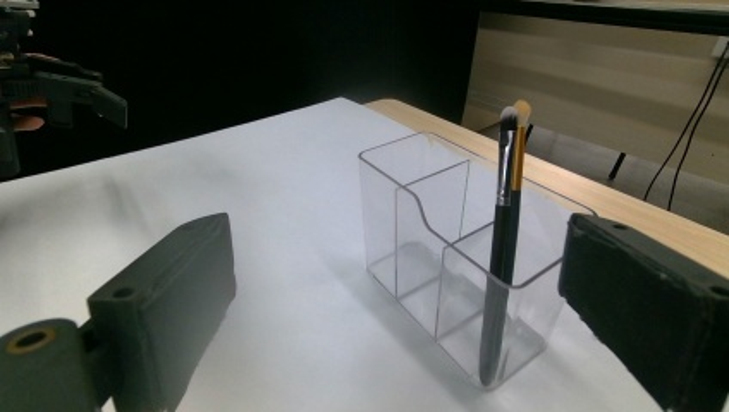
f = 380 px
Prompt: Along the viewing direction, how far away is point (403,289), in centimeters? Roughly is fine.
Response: 25 cm.

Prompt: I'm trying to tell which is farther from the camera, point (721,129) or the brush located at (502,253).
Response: Point (721,129).

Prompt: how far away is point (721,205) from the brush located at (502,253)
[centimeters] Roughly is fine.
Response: 169 cm.

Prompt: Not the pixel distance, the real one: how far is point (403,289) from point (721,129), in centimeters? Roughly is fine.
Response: 130 cm.

